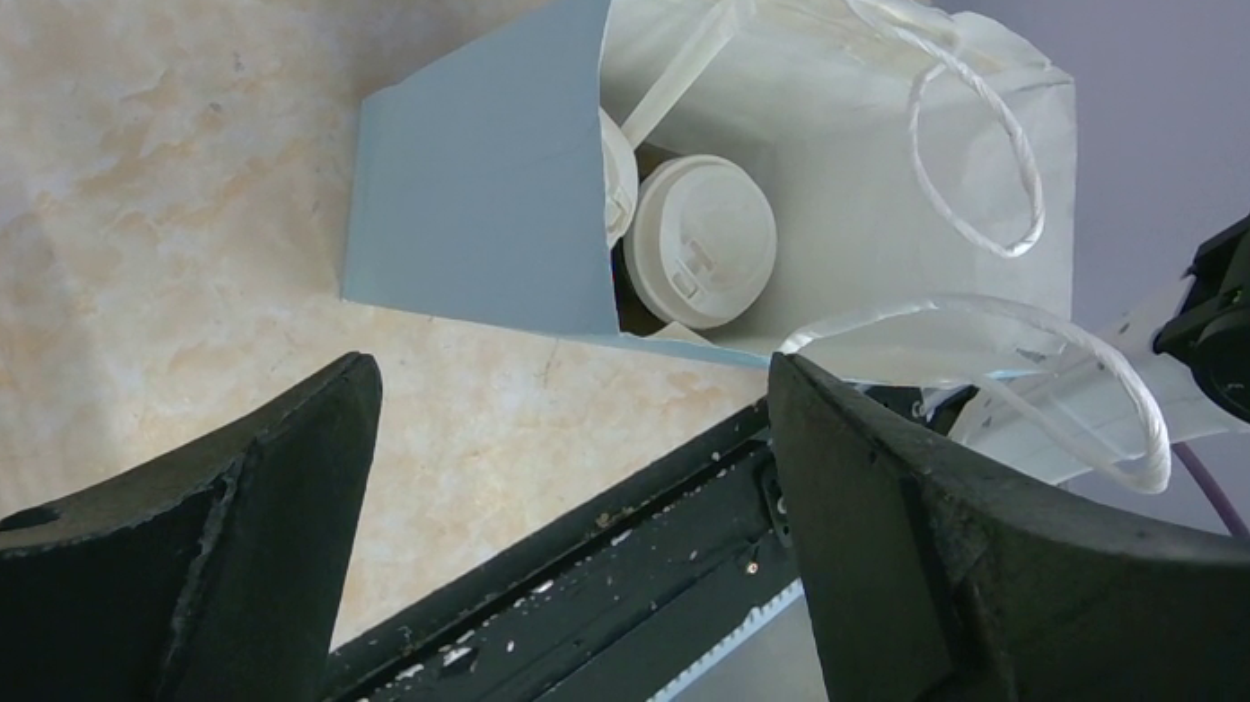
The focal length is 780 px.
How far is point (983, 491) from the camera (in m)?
0.081
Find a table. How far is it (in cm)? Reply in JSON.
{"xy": [65, 74], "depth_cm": 35.4}
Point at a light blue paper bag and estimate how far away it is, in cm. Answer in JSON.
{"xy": [480, 184], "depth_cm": 27.6}
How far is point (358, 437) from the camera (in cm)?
13.5
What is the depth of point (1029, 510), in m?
0.075
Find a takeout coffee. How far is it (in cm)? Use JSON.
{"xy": [706, 239], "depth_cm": 39.5}
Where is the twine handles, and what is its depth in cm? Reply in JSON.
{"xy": [974, 148], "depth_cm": 33.3}
